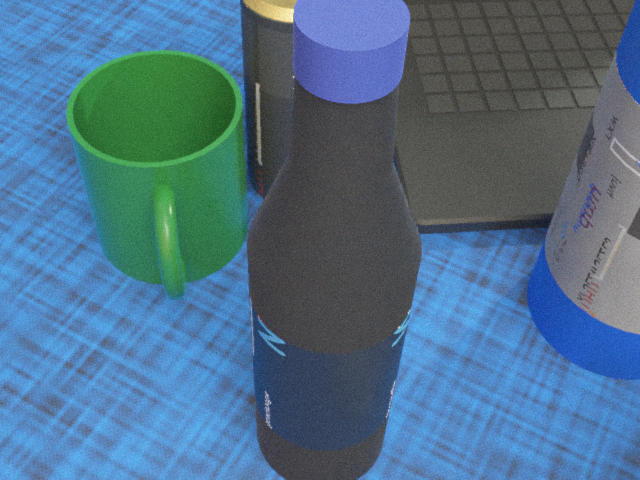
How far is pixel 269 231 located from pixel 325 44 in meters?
0.077

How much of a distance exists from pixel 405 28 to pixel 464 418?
0.780 feet

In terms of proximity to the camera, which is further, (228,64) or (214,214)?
(228,64)

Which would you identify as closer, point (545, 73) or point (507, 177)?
point (507, 177)

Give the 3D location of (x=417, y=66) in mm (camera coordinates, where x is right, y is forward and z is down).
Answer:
(63, 544, -112)

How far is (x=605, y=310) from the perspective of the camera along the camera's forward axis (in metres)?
0.383

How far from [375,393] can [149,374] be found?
13.7 cm

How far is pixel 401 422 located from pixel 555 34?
31.0 cm

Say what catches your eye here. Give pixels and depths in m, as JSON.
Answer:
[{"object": "bottle", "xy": [334, 249], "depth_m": 0.256}]

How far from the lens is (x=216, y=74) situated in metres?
0.422

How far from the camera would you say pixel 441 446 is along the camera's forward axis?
0.390 metres

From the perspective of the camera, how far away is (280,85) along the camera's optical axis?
408mm

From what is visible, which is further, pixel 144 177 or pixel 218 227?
pixel 218 227

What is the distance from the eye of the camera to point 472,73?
1.783 feet

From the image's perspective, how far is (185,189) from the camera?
0.391 meters

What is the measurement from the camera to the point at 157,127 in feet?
1.519

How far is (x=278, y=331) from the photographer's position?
0.941 ft

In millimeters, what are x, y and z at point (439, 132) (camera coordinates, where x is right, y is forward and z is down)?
(72, 507, -65)
